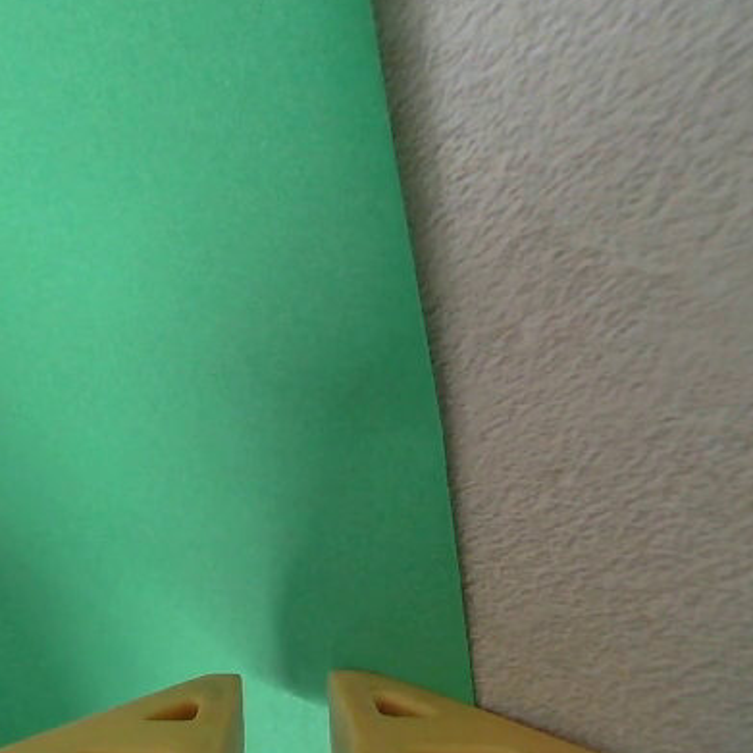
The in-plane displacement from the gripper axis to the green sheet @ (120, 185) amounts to 1.8 cm left and 6.0 cm up.
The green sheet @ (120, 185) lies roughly 6.4 cm from the fingertips.
